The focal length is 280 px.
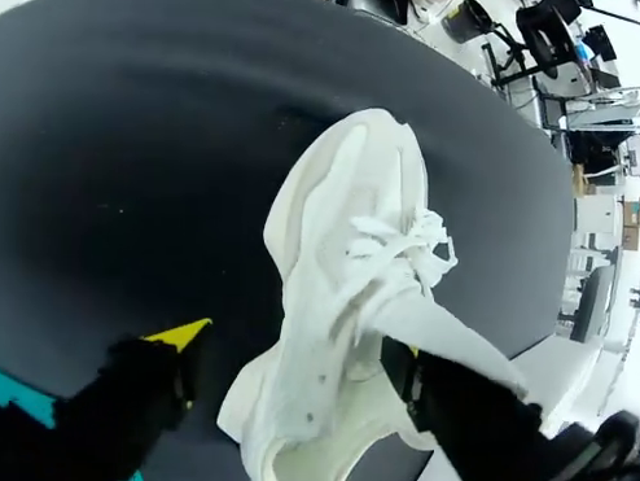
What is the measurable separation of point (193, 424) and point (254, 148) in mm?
238

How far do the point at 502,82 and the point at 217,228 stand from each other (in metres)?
2.078

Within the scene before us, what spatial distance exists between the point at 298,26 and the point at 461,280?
0.300 meters

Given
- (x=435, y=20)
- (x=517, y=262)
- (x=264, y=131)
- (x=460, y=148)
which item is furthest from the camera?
(x=435, y=20)

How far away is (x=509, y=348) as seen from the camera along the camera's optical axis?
346mm

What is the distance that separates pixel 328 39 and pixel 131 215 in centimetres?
21.6

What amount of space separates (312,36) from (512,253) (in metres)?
0.358

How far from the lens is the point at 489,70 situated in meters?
1.403

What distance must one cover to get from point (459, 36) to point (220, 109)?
6.172 feet

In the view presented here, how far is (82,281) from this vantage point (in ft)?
0.465

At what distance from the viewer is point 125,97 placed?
140mm

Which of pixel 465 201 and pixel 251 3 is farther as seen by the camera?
pixel 465 201

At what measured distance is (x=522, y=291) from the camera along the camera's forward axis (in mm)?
339

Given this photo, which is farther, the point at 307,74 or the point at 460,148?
the point at 460,148

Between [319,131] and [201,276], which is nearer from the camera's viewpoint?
[201,276]

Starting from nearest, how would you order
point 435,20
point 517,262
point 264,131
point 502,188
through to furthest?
point 264,131
point 502,188
point 517,262
point 435,20

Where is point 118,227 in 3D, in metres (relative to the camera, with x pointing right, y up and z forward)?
(-0.138, 0.008, 0.150)

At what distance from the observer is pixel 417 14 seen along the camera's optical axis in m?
1.124

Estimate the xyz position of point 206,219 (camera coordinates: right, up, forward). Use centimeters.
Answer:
(-7.6, 1.4, 17.3)

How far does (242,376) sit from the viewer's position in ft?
0.620

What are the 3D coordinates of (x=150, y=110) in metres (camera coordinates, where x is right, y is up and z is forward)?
(-0.118, 0.091, 0.149)

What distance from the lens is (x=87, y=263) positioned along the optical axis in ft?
0.468

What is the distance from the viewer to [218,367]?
0.186m
